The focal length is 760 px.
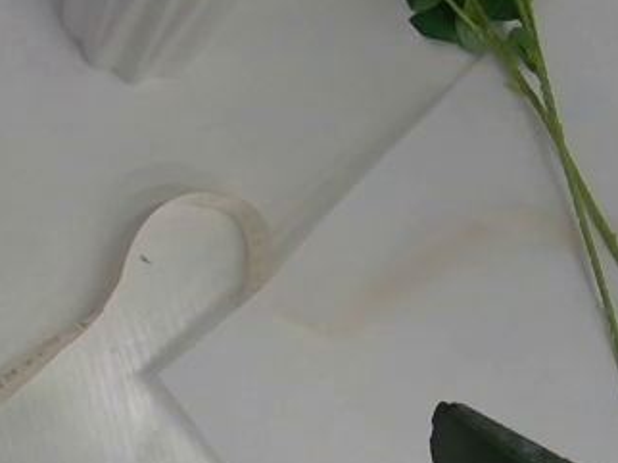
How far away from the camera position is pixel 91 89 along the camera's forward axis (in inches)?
15.55

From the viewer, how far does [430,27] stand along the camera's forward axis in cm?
50.0

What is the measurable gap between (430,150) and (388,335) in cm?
11.9

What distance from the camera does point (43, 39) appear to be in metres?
0.388

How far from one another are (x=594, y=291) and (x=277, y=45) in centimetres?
26.5

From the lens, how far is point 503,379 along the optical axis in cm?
47.9

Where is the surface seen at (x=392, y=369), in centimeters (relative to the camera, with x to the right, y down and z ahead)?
(4.8, 8.1, 44.5)

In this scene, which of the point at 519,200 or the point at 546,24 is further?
the point at 546,24

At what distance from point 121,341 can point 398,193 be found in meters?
0.191

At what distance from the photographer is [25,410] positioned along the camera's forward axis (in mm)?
347

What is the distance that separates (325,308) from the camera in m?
0.432

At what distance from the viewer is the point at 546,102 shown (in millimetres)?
525

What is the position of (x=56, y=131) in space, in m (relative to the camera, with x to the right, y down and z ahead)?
(-0.129, -0.051, 0.382)

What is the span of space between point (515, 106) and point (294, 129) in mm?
162

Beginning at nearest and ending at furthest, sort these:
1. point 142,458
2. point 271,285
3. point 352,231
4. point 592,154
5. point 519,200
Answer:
point 142,458 < point 271,285 < point 352,231 < point 519,200 < point 592,154

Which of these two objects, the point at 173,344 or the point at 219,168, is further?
the point at 219,168

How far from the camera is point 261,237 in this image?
0.420 m

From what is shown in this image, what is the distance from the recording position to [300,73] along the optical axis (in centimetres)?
45.4

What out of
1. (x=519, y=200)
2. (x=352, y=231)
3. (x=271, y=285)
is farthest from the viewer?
(x=519, y=200)

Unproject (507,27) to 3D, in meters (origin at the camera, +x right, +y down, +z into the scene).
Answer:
(0.126, -0.129, 0.527)

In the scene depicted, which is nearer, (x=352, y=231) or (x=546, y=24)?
(x=352, y=231)

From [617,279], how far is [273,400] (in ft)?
0.875

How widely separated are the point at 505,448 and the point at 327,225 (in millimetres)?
331
